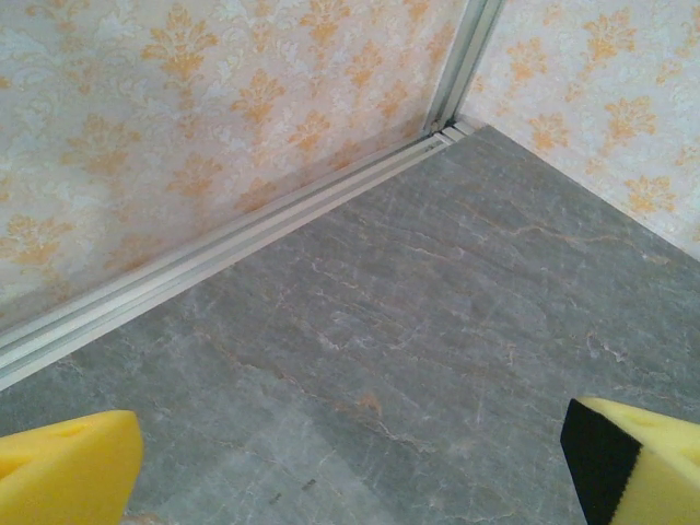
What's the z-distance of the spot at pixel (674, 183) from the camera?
Close to 0.490 m.
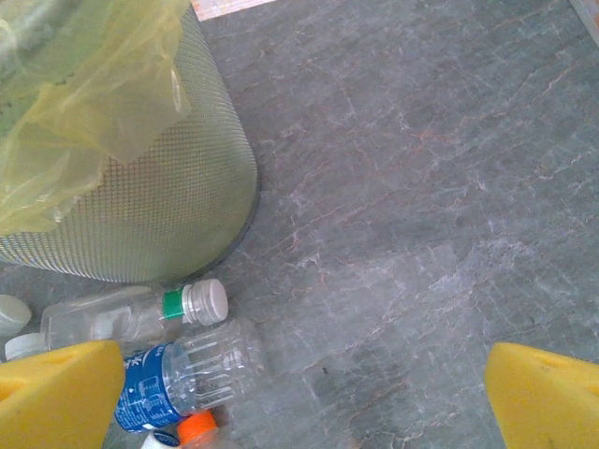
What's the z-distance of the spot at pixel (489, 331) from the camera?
Close to 0.318 m.
